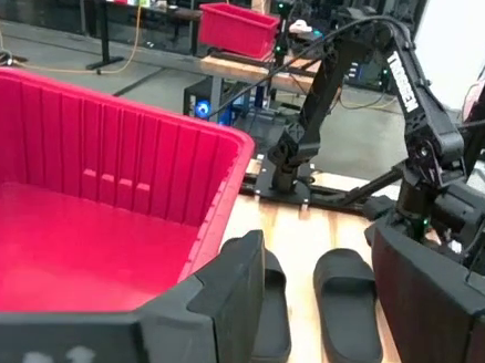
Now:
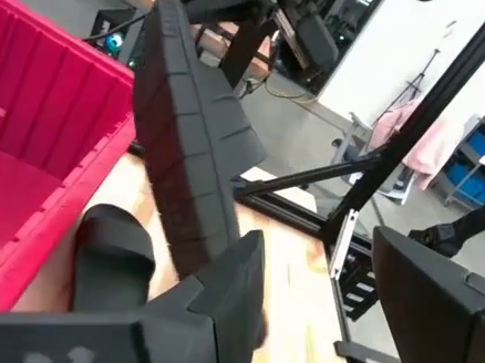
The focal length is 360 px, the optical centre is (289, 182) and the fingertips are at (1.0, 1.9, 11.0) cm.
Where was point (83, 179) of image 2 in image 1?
[219, 212]
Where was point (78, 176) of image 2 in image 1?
[213, 212]
